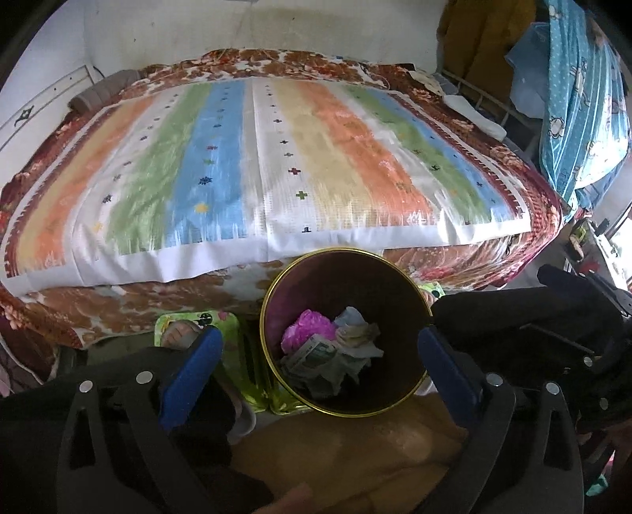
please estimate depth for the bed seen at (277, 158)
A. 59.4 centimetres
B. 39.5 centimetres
B. 39.5 centimetres
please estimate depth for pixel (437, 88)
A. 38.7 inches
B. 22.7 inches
A. 38.7 inches
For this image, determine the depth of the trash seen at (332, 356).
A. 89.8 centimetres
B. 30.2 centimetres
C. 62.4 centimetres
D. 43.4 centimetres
D. 43.4 centimetres
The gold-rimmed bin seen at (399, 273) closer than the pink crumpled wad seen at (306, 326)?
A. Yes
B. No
A. Yes
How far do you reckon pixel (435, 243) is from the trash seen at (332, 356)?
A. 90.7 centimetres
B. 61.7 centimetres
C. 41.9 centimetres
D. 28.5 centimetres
D. 28.5 centimetres
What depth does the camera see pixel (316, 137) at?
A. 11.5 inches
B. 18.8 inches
B. 18.8 inches
